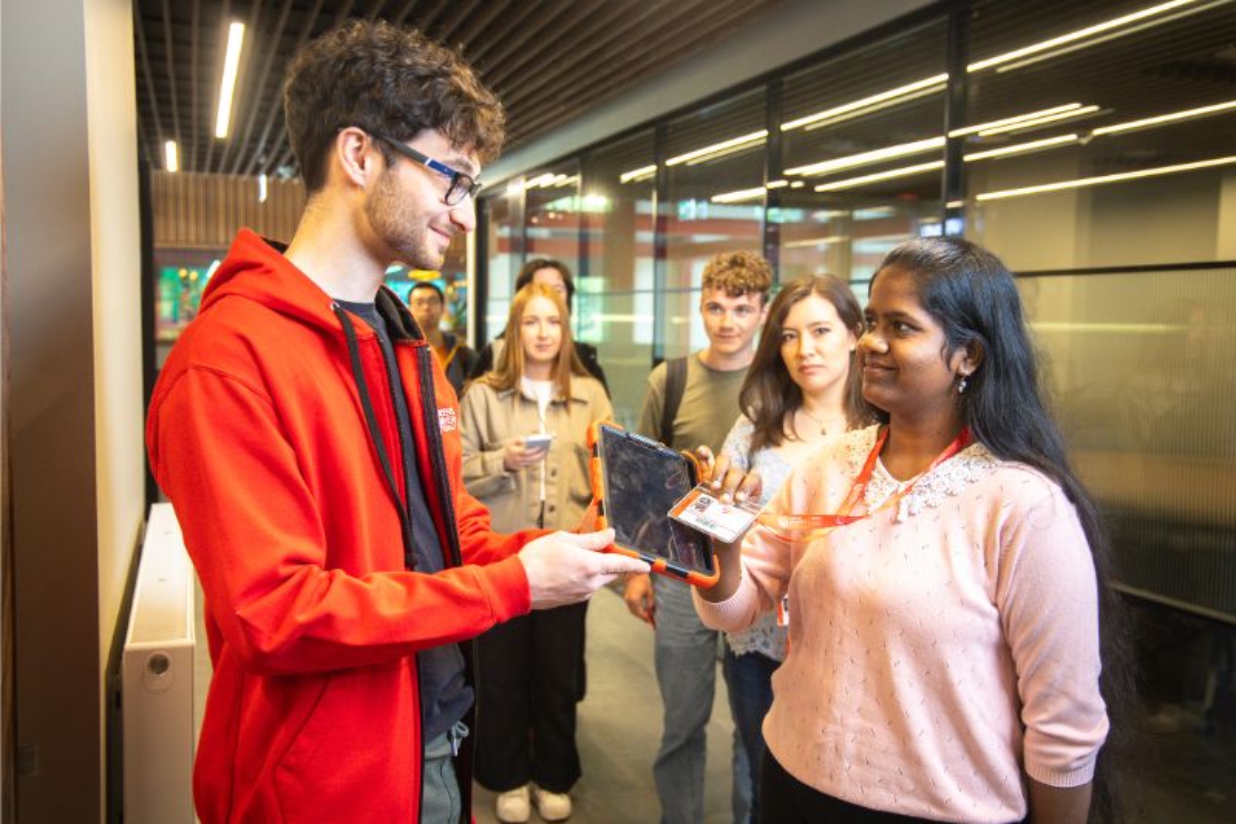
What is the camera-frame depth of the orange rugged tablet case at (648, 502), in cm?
157.6
